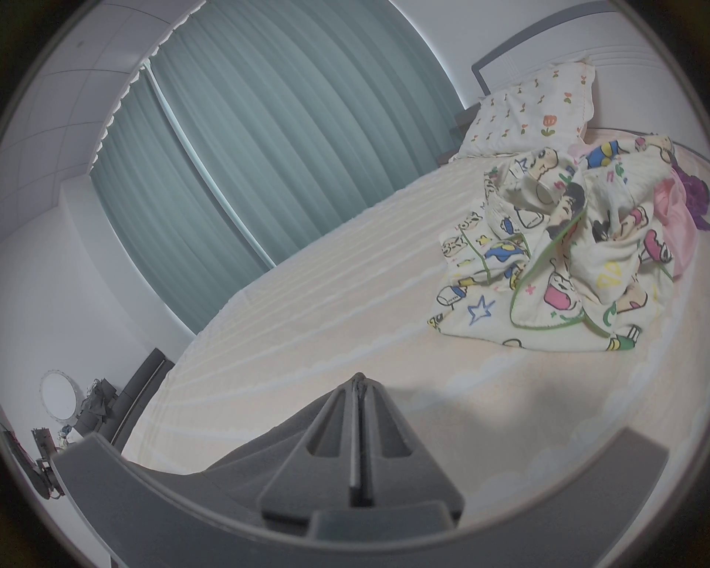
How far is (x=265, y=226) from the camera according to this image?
4.295 ft

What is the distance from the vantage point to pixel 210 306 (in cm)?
166.9

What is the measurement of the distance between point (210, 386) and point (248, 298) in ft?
1.812

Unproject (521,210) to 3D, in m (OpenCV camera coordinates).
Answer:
(0.160, -0.070, 0.140)

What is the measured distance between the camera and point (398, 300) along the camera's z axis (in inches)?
9.57

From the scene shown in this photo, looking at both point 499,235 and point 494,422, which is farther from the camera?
point 499,235

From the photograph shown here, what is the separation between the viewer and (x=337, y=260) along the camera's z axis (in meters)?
0.520

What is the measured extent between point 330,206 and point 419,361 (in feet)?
4.156

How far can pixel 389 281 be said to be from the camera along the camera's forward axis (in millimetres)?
293

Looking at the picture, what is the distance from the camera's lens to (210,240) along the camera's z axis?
4.396 feet

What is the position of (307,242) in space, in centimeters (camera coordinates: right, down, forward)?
(-34.8, -30.6, 136.9)

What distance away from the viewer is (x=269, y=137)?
1008mm

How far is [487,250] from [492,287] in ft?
0.193

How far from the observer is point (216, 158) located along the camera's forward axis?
1.037m

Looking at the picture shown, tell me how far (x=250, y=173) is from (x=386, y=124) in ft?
3.196

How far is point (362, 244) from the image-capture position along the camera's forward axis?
51.3 centimetres

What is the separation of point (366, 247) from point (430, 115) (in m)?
1.235

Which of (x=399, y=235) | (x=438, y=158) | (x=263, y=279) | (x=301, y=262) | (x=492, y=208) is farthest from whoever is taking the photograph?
(x=438, y=158)

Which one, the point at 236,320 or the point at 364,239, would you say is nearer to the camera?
the point at 364,239

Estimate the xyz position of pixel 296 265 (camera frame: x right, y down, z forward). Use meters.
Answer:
(-0.247, -0.079, 0.788)

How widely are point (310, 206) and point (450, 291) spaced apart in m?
1.263

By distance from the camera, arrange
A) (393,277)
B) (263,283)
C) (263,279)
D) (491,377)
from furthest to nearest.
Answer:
(263,279), (263,283), (393,277), (491,377)

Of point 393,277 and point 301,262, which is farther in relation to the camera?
point 301,262
